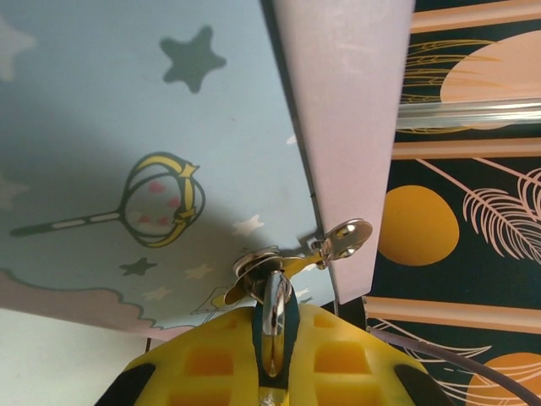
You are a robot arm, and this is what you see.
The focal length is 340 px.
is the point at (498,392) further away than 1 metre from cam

No

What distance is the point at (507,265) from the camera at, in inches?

25.2 inches

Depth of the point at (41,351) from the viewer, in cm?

13.0 centimetres

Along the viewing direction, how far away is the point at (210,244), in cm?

7.1 centimetres

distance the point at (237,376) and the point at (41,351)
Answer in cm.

11.2 centimetres

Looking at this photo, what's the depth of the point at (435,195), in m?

0.716 metres

